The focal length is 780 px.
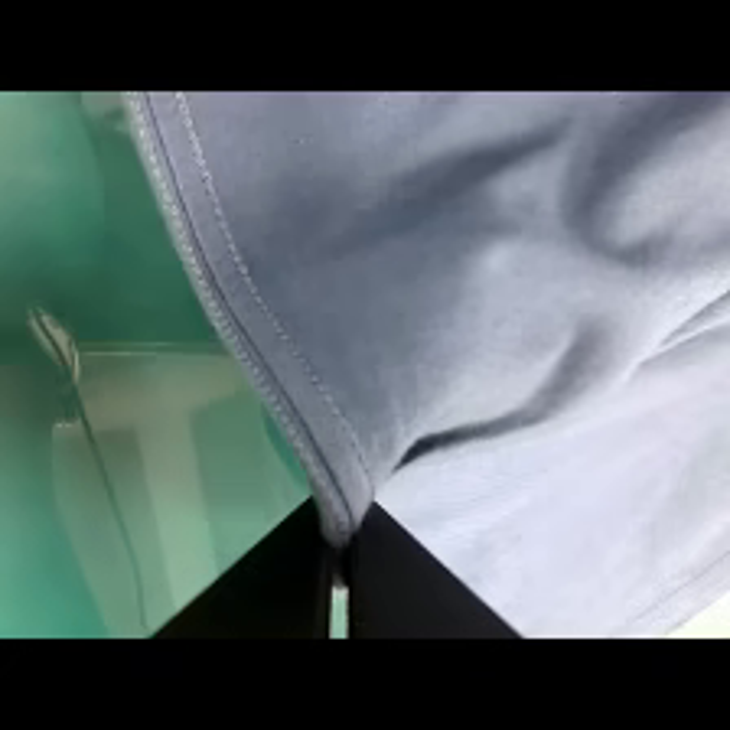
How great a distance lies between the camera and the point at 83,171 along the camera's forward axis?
0.136 meters

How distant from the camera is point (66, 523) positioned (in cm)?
17.6

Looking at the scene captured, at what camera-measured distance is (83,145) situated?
0.439 feet

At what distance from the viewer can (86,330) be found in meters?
0.152

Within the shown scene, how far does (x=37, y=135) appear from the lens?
0.429ft

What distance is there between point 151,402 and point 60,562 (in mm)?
47

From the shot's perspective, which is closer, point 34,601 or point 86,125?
point 86,125

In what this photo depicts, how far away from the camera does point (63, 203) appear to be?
13.8cm

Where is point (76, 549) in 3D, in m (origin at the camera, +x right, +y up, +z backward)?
(-0.061, -0.040, -0.180)

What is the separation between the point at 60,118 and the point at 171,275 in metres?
0.035

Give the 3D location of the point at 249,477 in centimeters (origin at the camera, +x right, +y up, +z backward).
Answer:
(-2.1, -2.4, -18.5)

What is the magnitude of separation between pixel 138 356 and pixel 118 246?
24 millimetres

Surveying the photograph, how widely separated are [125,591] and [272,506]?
0.136 ft

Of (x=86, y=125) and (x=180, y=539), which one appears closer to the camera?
(x=86, y=125)

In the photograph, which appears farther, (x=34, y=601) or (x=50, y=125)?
(x=34, y=601)

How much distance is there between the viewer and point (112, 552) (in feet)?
0.604

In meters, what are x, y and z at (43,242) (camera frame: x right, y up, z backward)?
(-0.053, 0.024, -0.141)

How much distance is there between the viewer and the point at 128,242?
145 millimetres

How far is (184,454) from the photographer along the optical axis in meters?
0.176

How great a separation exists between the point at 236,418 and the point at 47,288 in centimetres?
5.0

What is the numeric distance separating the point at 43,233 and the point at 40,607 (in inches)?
3.73
